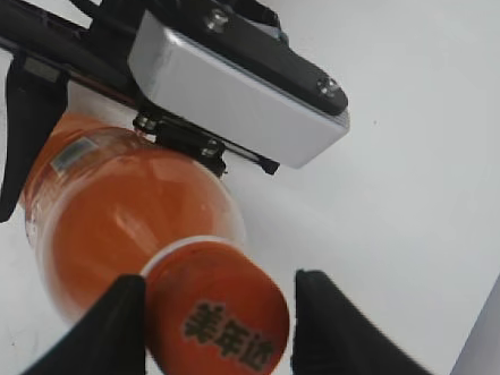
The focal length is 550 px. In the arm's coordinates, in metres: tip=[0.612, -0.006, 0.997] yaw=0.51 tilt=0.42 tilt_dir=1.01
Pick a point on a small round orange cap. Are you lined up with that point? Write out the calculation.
Small round orange cap: pixel (215, 332)
Where the gripper would land: (222, 314)
Error right in the image ≈ -0.007 m
Error up in the image ≈ 0.004 m
Image right, in the arm's axes = (cos(yaw), sin(yaw)) = (cos(0.51), sin(0.51)) = (0.873, 0.488)
Image up, in the arm's axes = (-sin(yaw), cos(yaw)) = (-0.488, 0.873)
Move = error right · image right + error up · image up = -0.007 · (0.873, 0.488) + 0.004 · (-0.488, 0.873) = (-0.008, 0.000) m
Goal = tip + move = (0.612, -0.006) + (-0.008, 0.000) = (0.604, -0.006) m
Length of the move = √((-0.008)² + 0.000²) = 0.008 m
Lined up (within 0.02 m)? 0.008 < 0.02, so yes
